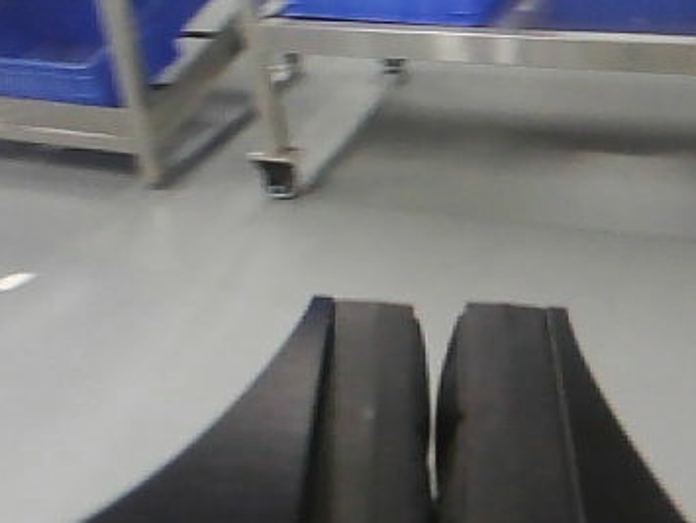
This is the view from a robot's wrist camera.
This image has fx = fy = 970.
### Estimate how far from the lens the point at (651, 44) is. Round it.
It's about 1.62 meters away.

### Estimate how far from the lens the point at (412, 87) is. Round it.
It's about 2.47 meters away.

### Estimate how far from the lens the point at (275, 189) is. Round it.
It's about 2.04 meters away.

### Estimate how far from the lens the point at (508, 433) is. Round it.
It's about 0.10 meters away.

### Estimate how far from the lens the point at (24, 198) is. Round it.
It's about 2.14 meters away.

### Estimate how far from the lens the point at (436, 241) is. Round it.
It's about 1.83 meters away.

